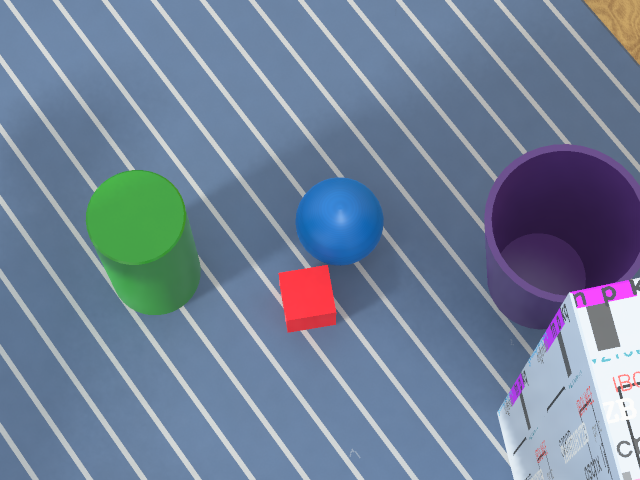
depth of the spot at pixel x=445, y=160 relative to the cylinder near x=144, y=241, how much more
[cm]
The spot at pixel x=445, y=160 is farther by 9.9 cm.
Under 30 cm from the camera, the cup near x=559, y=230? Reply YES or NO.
NO.
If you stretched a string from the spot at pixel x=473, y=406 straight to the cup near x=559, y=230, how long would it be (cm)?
Close to 9.0 cm.
